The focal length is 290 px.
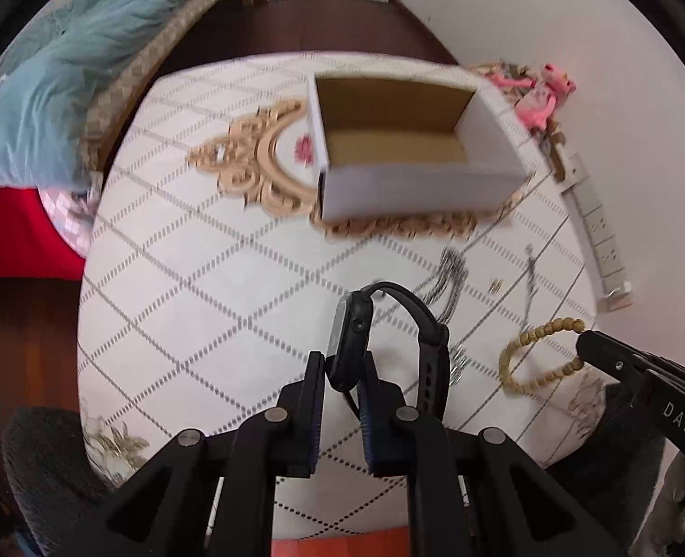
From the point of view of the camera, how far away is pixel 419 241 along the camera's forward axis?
0.243 m

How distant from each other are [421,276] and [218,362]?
17.6 centimetres

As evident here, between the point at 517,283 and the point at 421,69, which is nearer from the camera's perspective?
the point at 517,283

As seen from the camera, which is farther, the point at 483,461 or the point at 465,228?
the point at 465,228

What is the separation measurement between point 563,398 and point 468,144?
0.962 feet

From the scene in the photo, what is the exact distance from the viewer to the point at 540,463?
187 mm

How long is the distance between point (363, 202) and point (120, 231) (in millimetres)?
236

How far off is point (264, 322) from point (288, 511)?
154mm

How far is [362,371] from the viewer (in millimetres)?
101

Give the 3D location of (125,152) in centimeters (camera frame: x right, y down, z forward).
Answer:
(-26.3, -15.6, 24.6)

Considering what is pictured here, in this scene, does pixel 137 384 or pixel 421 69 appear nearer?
pixel 137 384

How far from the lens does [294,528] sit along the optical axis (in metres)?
0.157

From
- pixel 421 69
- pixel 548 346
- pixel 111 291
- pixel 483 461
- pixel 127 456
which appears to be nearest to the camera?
pixel 483 461

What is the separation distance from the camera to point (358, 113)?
255 mm

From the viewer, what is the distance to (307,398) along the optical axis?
0.081 metres

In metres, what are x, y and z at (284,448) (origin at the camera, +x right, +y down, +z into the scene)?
(-0.015, 0.043, 0.063)

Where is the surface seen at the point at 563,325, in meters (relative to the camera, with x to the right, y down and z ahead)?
(0.154, 0.031, 0.152)

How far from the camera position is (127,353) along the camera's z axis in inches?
7.28

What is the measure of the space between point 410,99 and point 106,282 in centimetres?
34.8

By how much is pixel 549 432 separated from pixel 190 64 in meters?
1.709

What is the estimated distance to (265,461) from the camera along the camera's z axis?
0.054 meters

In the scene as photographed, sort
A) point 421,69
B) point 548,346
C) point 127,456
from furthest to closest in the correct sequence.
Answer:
point 421,69 → point 548,346 → point 127,456

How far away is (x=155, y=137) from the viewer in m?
0.256
